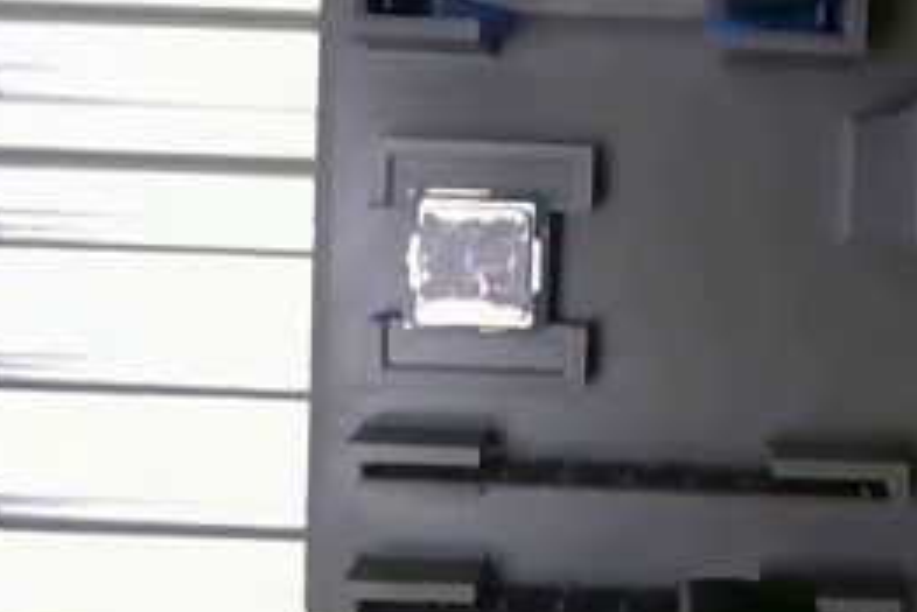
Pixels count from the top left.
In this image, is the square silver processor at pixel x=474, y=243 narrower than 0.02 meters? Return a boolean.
false
